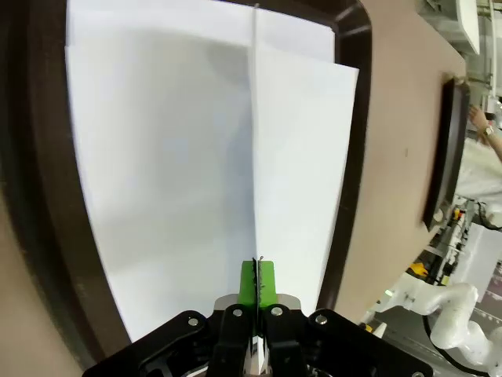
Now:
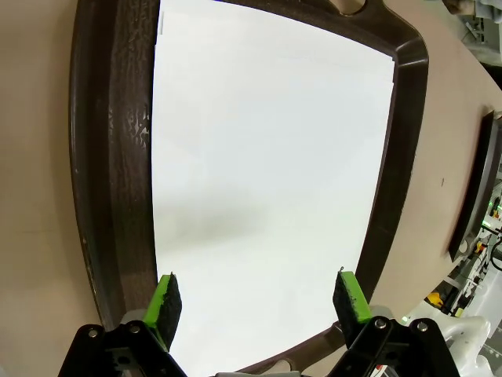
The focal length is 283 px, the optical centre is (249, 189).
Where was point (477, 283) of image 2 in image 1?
[459, 249]
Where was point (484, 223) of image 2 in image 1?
[457, 190]
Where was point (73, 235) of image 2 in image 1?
[18, 247]
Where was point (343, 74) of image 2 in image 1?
[275, 50]
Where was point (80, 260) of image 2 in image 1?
[29, 272]
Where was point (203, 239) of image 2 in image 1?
[145, 238]
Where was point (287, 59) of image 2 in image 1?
[209, 42]
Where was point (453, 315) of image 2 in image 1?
[440, 283]
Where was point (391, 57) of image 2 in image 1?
[330, 28]
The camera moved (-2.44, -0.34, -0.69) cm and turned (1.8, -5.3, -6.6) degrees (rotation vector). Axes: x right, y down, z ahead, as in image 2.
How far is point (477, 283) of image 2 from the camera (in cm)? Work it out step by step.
Match in image 1: (459, 249)
Lens distortion: too large to triangulate
Estimated depth ≈ 182.3 cm
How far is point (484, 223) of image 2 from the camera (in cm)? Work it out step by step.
Match in image 1: (457, 190)
Lens distortion: too large to triangulate
Estimated depth ≈ 165.1 cm
